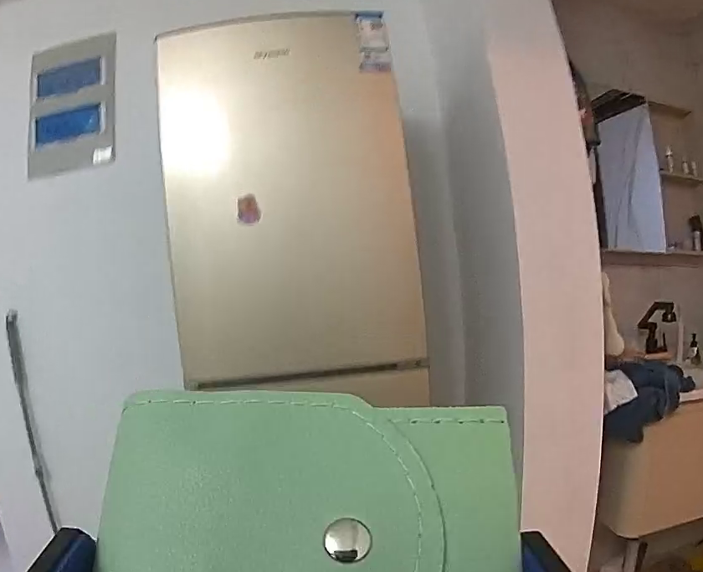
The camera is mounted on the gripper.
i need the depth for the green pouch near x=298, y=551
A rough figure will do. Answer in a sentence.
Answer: The camera sees the green pouch near x=298, y=551 at a depth of 0.1 metres.
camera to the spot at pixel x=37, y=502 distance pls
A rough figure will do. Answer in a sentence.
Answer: From where the picture was taken, the spot at pixel x=37, y=502 is about 1.4 metres away.
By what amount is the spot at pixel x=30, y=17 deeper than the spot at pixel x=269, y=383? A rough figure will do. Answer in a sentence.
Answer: In this image, the spot at pixel x=30, y=17 is behind the spot at pixel x=269, y=383 by roughly 0.5 metres.
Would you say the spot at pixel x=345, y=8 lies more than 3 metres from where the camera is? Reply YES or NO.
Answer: NO.
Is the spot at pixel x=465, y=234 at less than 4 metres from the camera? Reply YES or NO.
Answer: YES.
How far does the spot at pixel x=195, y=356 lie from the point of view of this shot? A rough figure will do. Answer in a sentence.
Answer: The camera sees the spot at pixel x=195, y=356 at a depth of 1.0 metres.
